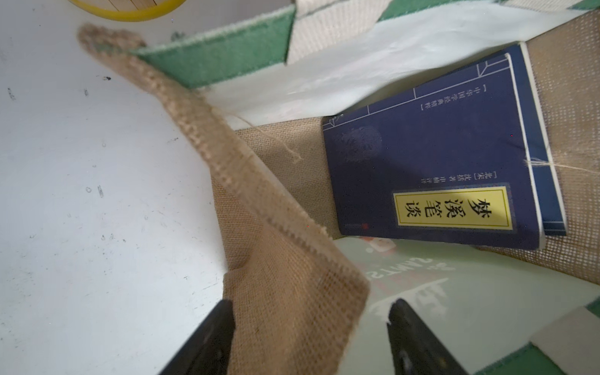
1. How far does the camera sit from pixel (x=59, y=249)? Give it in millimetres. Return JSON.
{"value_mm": 272}
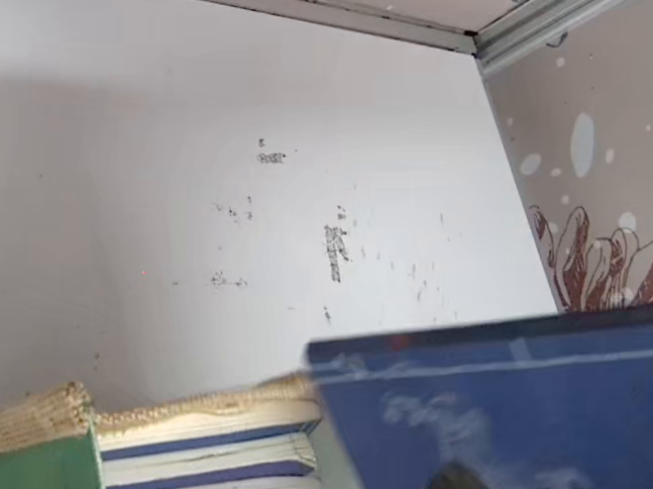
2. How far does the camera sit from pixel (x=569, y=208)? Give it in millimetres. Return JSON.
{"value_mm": 862}
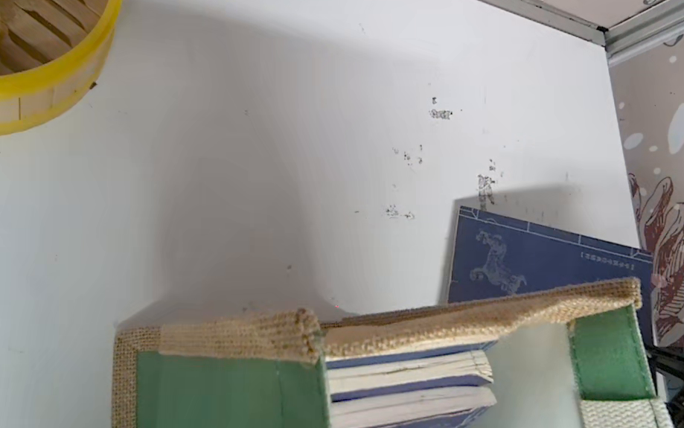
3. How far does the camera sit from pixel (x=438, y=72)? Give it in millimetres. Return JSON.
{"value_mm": 517}
